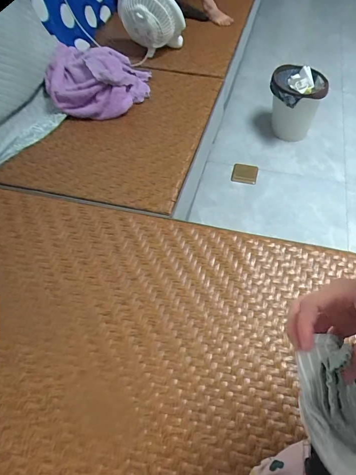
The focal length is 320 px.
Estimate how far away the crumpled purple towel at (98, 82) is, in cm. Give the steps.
Edges: (45, 77), (151, 77)
Real size ≈ 36.3 cm
Size in the image = 151 - 45 = 106 px
Depth = focal length * real size / size in the image = 320 * 36.3 / 106 = 109.6 cm
